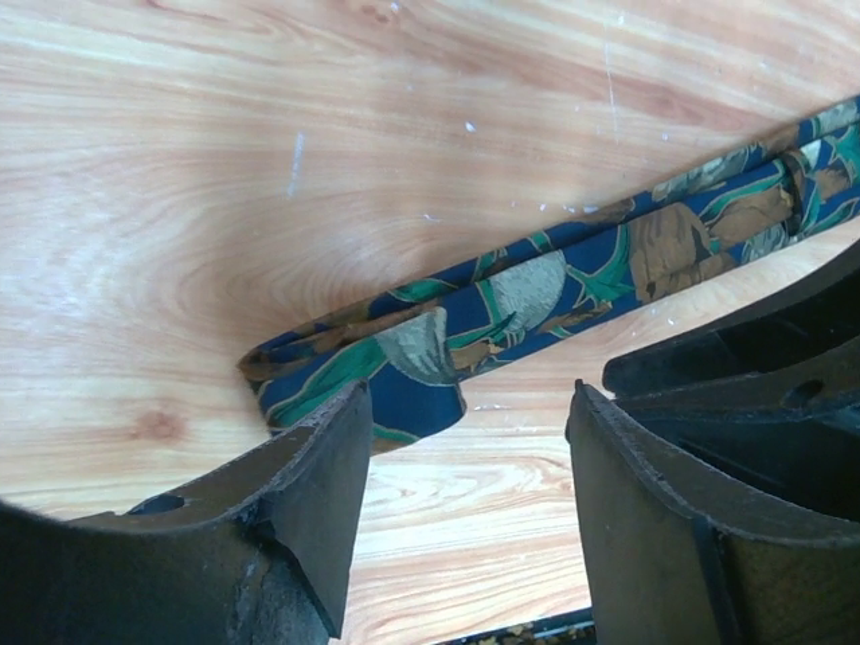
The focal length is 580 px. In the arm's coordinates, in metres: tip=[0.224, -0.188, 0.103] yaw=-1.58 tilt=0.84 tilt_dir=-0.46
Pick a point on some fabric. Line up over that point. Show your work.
Fabric: pixel (468, 319)
Spot straight below the gripper: (412, 362)
Error right in the image ≈ 0.037 m
Error up in the image ≈ 0.008 m
Image right, in the arm's axes = (cos(yaw), sin(yaw)) = (cos(-1.58), sin(-1.58)) = (-0.009, -1.000)
Image up, in the arm's axes = (-sin(yaw), cos(yaw)) = (1.000, -0.009)
Move = error right × image right + error up × image up = 0.037 × (-0.009, -1.000) + 0.008 × (1.000, -0.009) = (0.008, -0.037) m
New position = tip + move = (0.224, -0.188) + (0.008, -0.037) = (0.232, -0.225) m
Distance to move = √(0.008² + (-0.037)²) = 0.038 m
Already lined up (within 0.02 m)? 0.038 ≥ 0.02, so no
